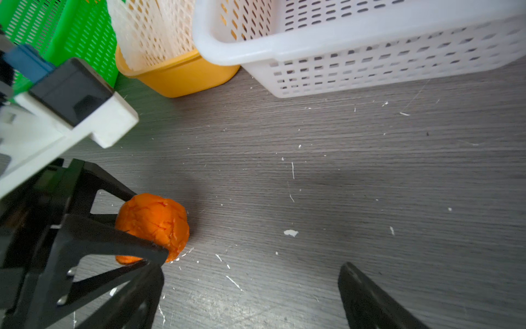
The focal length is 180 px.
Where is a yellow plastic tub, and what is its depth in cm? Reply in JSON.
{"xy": [183, 76], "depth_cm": 21.5}
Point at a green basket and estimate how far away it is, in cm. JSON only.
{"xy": [66, 28], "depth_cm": 23.6}
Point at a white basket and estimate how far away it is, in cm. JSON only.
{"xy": [311, 47], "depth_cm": 9.3}
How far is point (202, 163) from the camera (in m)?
0.23
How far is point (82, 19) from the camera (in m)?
0.26
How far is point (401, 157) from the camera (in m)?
0.16
